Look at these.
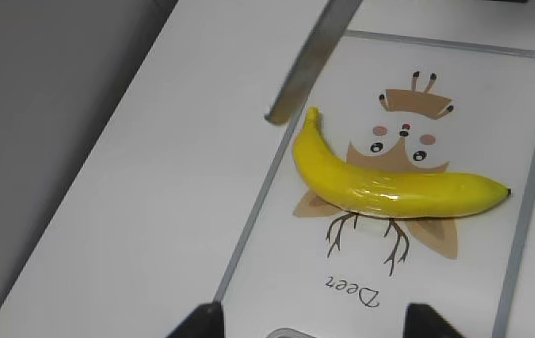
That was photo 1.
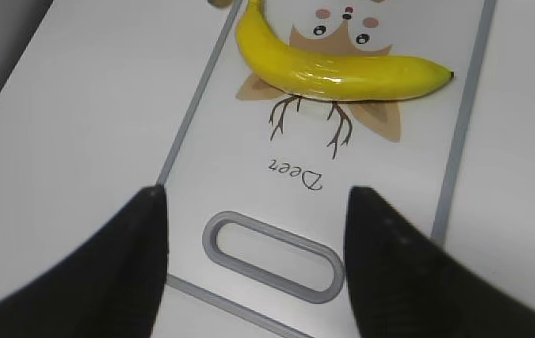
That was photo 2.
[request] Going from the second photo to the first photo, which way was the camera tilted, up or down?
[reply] up
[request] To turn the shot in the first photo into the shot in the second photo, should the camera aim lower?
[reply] yes
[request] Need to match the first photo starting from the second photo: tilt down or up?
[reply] up
